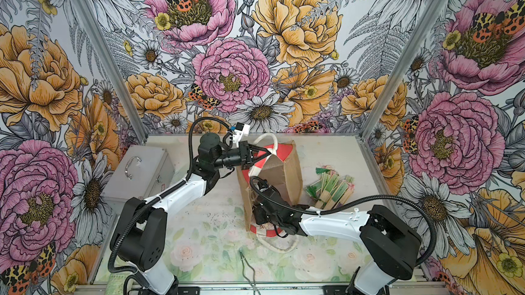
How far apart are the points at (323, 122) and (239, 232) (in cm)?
72.0
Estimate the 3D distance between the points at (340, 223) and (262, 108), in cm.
73.8
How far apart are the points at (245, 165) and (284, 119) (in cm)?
56.3
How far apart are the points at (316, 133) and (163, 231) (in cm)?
101.8
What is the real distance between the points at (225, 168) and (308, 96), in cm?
61.1
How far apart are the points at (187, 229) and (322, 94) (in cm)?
84.3
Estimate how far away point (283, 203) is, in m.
0.70
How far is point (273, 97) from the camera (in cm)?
110.1
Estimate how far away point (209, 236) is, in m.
0.89
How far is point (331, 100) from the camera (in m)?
1.12
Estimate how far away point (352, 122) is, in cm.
122.6
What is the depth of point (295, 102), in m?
1.13
